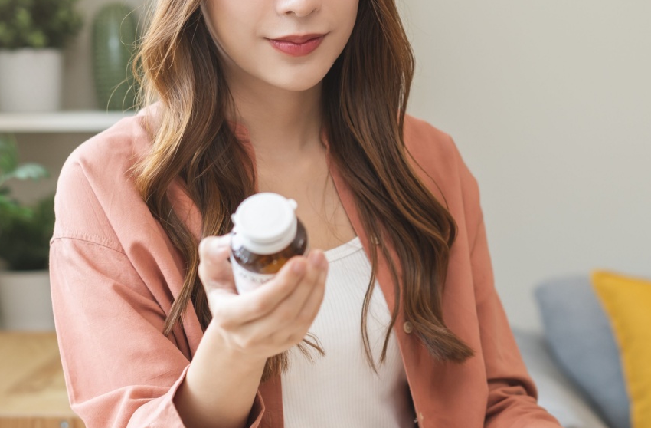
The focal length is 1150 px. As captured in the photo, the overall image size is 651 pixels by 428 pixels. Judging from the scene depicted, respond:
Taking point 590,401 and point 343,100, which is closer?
point 343,100

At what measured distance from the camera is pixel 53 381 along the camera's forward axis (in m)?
2.17

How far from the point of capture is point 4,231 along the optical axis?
8.28 feet

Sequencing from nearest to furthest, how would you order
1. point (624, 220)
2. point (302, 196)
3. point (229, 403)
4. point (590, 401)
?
1. point (229, 403)
2. point (302, 196)
3. point (590, 401)
4. point (624, 220)

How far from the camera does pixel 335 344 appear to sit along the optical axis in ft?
4.27

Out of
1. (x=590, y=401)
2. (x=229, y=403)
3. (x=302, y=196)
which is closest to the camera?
(x=229, y=403)

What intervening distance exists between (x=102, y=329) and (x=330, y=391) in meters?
0.29

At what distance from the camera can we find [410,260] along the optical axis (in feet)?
4.44

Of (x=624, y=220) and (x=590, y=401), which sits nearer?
(x=590, y=401)

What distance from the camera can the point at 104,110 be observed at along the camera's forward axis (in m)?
2.60

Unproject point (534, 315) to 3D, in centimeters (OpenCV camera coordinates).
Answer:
(49, 24, 269)

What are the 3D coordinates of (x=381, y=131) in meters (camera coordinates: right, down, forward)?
(0.07, -0.10, 1.42)

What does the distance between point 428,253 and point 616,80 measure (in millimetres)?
1380

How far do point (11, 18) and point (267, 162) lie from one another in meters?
1.34

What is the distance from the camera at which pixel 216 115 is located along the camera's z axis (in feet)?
4.31

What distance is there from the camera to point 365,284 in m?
1.34

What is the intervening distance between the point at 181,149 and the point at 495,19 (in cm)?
152

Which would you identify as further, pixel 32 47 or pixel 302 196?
pixel 32 47

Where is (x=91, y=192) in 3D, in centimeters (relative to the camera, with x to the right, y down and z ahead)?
(-24, -2, 122)

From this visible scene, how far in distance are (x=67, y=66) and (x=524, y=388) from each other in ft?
5.26

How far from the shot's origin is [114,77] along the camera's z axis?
2522 millimetres

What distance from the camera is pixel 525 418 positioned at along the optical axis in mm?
1336

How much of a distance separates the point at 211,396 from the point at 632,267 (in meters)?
1.82
